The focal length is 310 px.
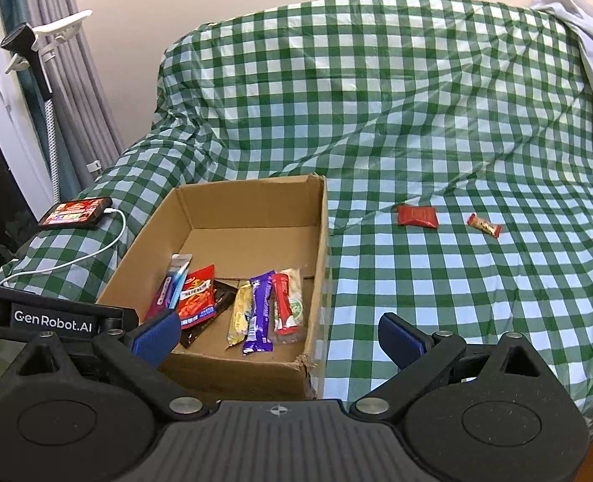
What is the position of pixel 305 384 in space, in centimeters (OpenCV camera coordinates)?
(1.0, 13.5, 27.8)

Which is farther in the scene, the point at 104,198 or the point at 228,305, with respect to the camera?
the point at 104,198

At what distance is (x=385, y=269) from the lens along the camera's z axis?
1.651ft

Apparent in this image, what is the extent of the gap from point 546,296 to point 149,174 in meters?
0.77

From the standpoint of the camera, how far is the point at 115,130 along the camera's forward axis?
1032 mm

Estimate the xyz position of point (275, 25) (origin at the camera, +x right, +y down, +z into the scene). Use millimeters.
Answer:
(-44, -530, 650)

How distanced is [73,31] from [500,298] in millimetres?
1108

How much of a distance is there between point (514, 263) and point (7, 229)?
2.31 m

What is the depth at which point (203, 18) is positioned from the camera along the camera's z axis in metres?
0.75

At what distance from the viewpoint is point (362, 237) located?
0.57m

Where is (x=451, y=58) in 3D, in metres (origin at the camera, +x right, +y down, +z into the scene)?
(0.379, -0.435, 0.604)

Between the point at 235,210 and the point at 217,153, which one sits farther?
the point at 217,153

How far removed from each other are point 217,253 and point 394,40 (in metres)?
0.63

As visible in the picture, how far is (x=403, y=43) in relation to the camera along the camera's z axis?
618mm

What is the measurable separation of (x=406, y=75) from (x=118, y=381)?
0.79 meters

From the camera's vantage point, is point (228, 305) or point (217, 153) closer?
point (228, 305)

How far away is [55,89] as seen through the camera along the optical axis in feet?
2.08

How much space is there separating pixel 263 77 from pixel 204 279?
1.728ft

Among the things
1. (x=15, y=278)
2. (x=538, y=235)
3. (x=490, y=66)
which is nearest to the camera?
(x=15, y=278)

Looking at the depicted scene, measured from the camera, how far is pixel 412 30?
1.966 ft

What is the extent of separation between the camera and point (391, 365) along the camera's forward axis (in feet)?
1.20

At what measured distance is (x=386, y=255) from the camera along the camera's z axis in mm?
528

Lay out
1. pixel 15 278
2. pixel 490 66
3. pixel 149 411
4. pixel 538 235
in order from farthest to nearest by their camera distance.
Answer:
pixel 490 66 → pixel 538 235 → pixel 15 278 → pixel 149 411
